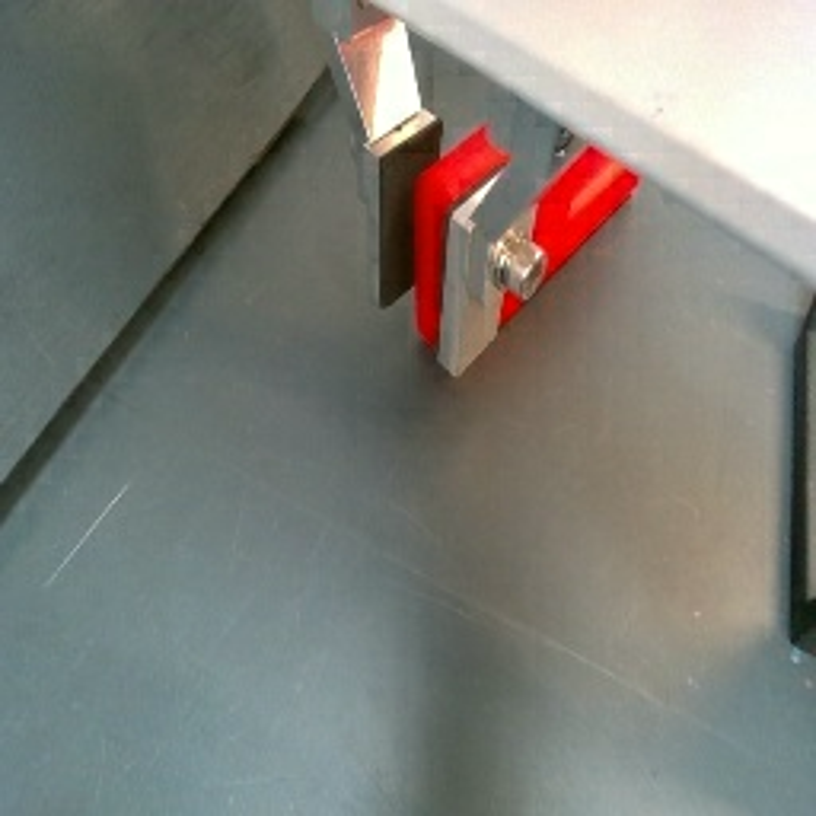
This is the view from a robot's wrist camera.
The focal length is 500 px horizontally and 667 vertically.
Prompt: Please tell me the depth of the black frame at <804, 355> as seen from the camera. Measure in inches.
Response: 6.1

